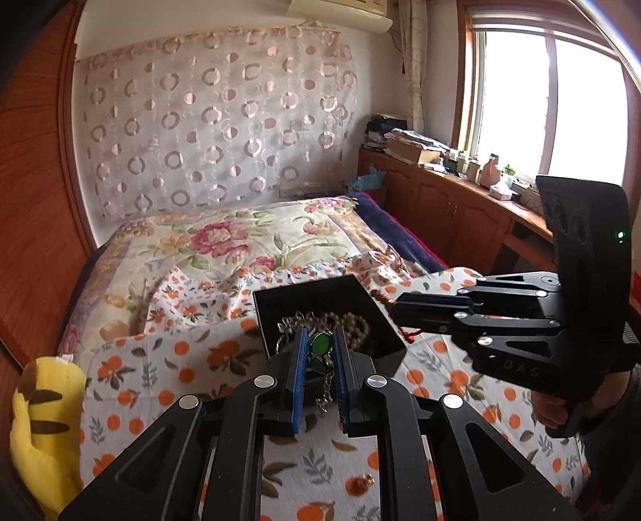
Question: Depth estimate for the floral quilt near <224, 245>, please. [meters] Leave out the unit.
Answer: 0.969

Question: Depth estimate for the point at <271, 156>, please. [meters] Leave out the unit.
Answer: 1.831

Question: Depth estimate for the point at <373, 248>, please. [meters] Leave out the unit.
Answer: 1.005

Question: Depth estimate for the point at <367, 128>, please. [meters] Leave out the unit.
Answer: 1.965

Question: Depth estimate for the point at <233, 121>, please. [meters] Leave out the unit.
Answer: 1.534

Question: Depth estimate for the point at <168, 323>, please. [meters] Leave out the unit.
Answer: 0.541

